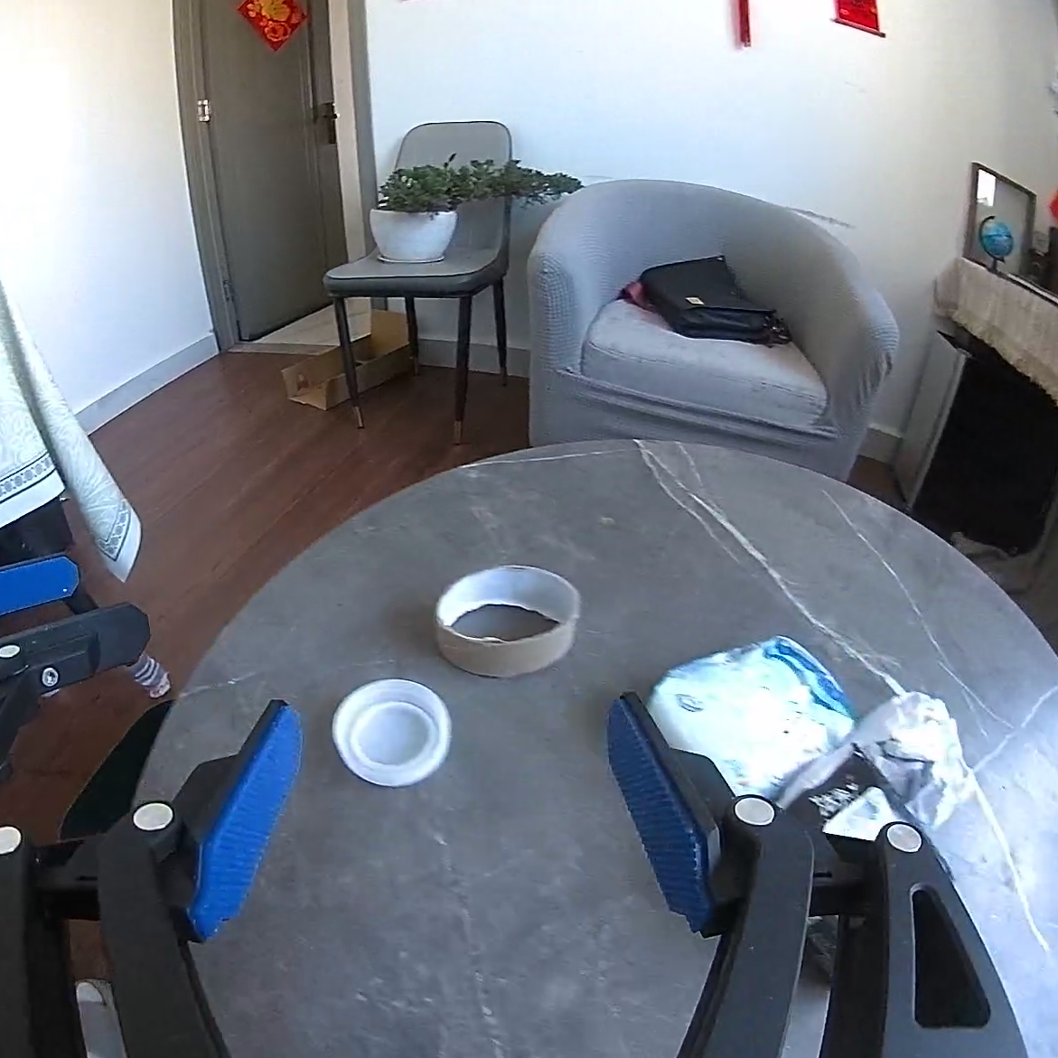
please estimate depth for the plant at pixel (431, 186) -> Approx. 104.2 centimeters
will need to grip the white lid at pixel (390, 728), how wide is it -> Approx. 4.3 centimeters
